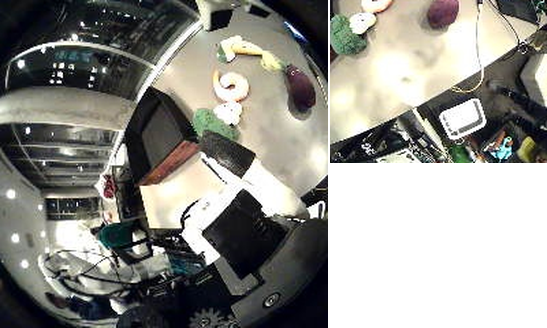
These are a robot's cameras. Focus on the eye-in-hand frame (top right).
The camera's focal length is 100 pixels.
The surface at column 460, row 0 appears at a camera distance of 12.0 in.
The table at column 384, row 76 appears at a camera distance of 11.3 in.
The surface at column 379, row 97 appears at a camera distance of 11.4 in.
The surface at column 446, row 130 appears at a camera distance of 34.0 in.
